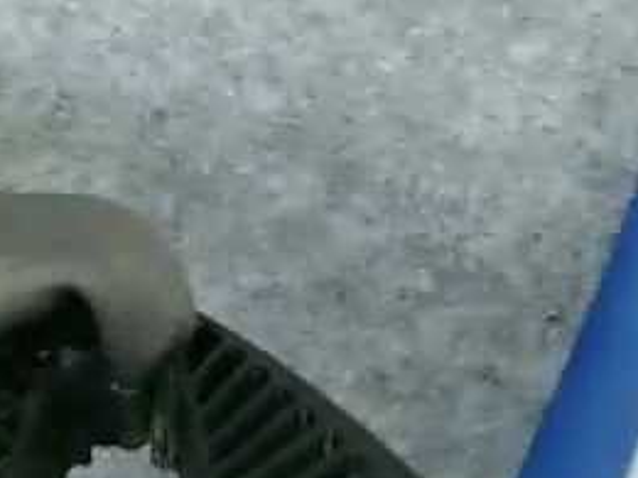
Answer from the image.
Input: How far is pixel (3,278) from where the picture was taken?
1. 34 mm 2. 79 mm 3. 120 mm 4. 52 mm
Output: 3
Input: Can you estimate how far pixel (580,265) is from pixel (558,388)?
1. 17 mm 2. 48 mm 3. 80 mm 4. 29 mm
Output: 1
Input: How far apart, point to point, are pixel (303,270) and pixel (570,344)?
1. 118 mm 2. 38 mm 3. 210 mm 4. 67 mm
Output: 2
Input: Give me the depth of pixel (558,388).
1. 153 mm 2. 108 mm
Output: 1
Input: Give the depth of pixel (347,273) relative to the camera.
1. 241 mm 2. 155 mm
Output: 2
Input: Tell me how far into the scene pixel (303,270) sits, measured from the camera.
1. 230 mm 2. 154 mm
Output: 2
